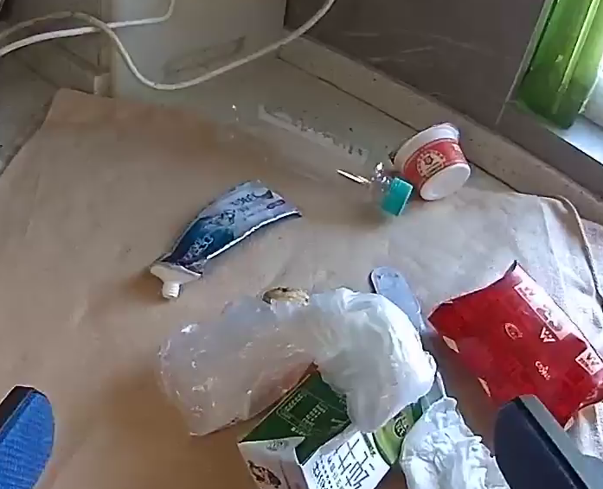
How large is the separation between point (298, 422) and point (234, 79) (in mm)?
521

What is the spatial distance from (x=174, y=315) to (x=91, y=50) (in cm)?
34.5

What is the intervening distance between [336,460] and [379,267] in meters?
0.218

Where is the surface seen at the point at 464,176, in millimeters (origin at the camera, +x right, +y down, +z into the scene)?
(163, -68, 515)

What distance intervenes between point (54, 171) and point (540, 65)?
0.554 meters

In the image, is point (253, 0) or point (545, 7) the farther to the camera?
point (253, 0)

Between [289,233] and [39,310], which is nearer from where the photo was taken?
[39,310]

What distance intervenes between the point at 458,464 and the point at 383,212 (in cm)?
27.1

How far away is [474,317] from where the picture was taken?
358mm

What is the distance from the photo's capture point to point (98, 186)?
1.479 feet

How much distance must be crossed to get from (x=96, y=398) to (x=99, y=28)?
13.08 inches

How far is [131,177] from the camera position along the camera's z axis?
46.7 centimetres

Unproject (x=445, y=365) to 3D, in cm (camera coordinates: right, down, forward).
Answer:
(10.5, 8.8, 37.2)

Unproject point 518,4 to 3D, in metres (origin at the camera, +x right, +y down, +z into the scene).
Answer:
(0.245, -0.265, 0.516)

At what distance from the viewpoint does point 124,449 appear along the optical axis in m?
0.286

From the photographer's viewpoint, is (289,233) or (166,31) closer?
(289,233)

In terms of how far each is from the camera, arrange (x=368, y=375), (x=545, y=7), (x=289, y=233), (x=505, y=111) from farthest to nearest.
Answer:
(x=505, y=111) → (x=545, y=7) → (x=289, y=233) → (x=368, y=375)

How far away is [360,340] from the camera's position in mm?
252

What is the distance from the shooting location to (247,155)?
0.525 meters

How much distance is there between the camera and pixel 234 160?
0.517m

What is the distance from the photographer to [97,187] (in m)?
0.448

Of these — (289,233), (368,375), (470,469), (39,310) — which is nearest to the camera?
(368,375)

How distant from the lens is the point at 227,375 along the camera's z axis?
0.974 feet
